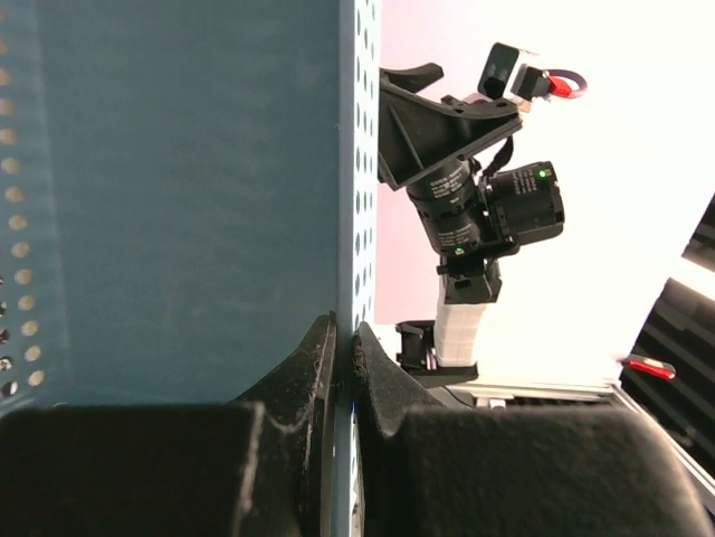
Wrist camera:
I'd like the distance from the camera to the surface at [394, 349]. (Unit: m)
0.651 m.
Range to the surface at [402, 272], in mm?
The surface at [402, 272] sits about 859 mm away.
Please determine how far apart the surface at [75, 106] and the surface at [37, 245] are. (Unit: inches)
Around 3.0 in.
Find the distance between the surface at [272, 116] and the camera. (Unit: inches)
Estimated at 8.3 in.
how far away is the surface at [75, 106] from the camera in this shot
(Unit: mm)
I'd say 223 mm.
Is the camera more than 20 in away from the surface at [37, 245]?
no
